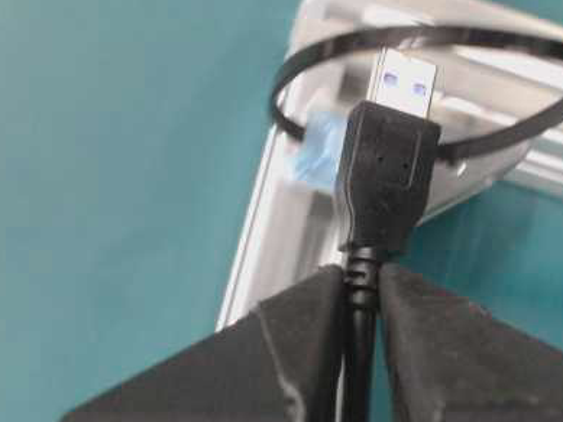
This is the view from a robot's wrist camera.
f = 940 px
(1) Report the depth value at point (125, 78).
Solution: 22.8 cm
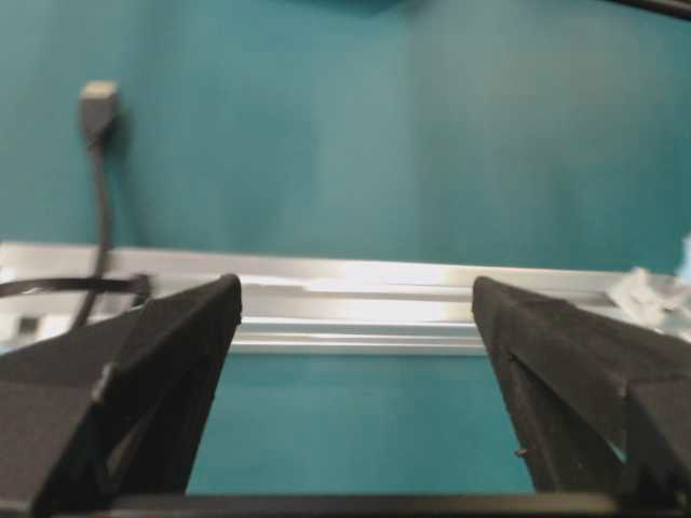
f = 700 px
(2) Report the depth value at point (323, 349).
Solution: 28.8 cm
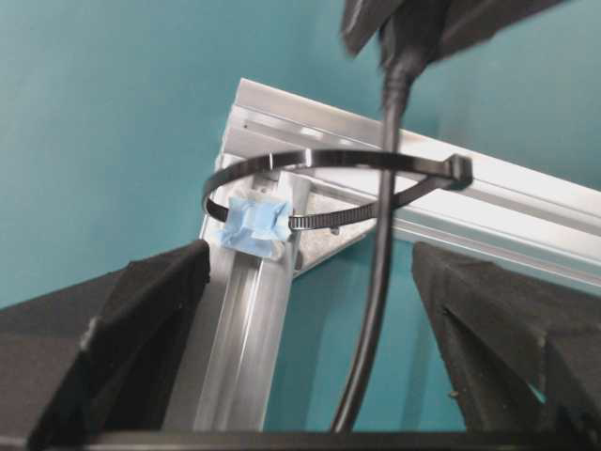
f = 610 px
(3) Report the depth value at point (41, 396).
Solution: 6.8 cm
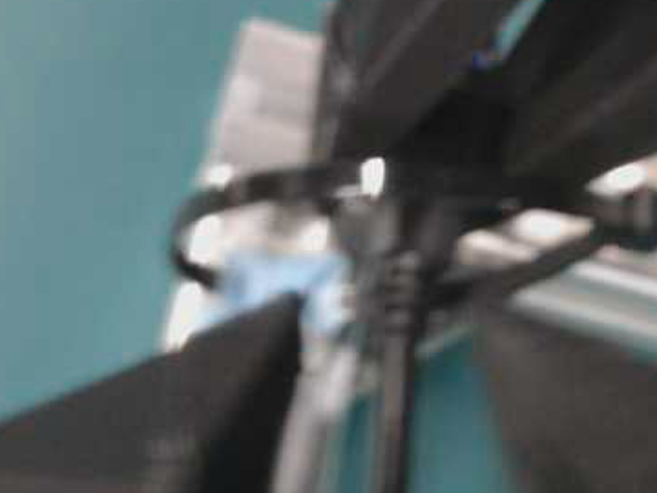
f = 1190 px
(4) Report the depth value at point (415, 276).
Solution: 15.5 cm
